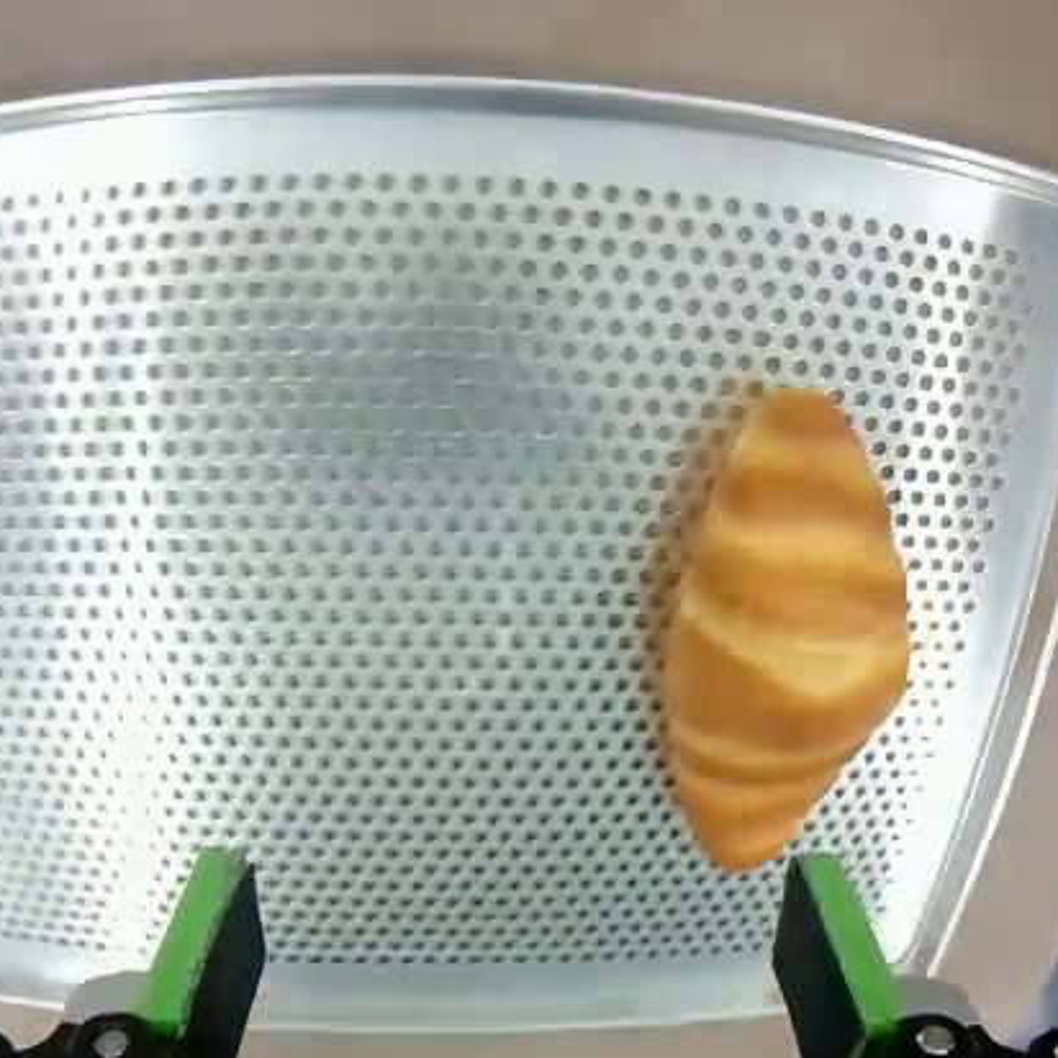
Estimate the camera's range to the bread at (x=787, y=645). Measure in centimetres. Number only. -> 22.2
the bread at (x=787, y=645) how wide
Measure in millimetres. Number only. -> 63
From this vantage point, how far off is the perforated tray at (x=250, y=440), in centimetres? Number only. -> 23.9
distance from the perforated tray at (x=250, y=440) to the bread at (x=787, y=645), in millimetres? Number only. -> 149
